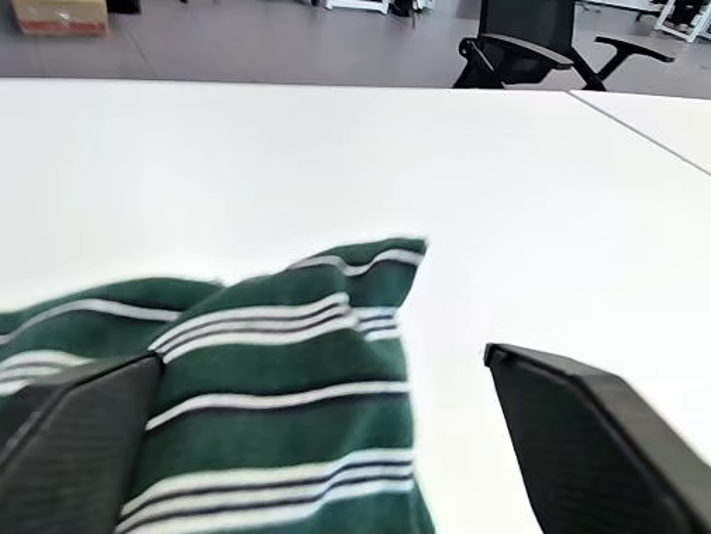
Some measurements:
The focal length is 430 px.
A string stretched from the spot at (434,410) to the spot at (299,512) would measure 0.058 m.
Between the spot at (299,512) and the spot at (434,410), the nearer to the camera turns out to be the spot at (299,512).
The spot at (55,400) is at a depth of 0.062 m.
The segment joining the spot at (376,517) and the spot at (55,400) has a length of 0.081 m.
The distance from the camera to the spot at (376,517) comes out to 0.106 m.
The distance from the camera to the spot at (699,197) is 0.369 m.
